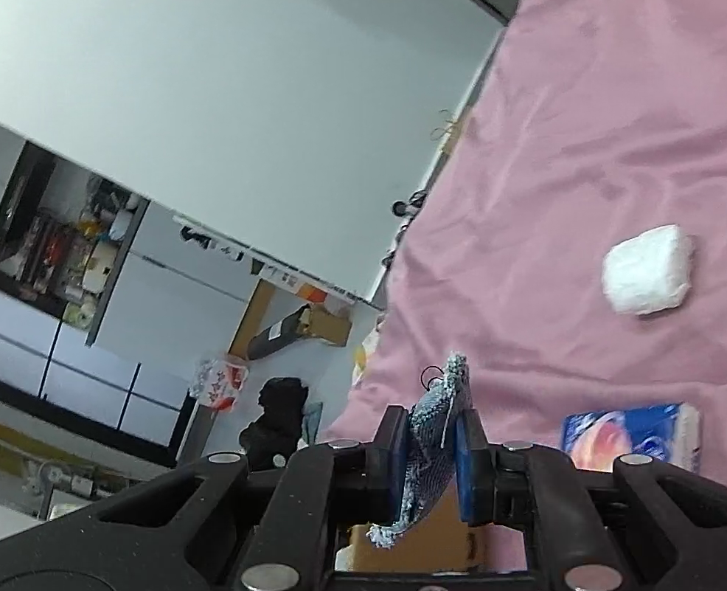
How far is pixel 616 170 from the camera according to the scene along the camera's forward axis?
0.996ft

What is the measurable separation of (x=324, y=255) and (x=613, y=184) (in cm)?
114.8

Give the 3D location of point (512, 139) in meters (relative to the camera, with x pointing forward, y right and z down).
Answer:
(0.419, 0.119, -0.126)

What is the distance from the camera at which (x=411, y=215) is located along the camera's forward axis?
135.6 cm

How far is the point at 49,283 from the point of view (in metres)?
2.582

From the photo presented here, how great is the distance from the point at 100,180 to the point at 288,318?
129.5cm

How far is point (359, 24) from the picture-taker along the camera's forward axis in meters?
1.311

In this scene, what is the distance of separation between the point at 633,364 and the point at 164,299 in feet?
7.980

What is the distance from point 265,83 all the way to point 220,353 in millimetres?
1529

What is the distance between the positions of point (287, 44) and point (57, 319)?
215.2 centimetres

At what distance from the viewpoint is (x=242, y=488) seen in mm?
88

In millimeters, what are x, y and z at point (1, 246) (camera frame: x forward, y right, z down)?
(2269, -1793, -225)

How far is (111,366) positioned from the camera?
285.1 cm

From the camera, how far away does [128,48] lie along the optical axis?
1137mm

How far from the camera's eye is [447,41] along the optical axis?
139.9 cm

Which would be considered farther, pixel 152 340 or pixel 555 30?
pixel 152 340

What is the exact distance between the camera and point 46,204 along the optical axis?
8.285ft

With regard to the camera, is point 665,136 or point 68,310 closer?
point 665,136

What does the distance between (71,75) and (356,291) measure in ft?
3.044

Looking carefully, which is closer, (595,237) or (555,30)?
(595,237)

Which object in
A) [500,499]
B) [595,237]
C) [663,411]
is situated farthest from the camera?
[595,237]

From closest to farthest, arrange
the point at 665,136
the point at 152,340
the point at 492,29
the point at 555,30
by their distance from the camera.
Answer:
the point at 665,136
the point at 555,30
the point at 492,29
the point at 152,340

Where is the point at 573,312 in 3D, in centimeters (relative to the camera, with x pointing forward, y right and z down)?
(30.1, 12.0, 1.0)
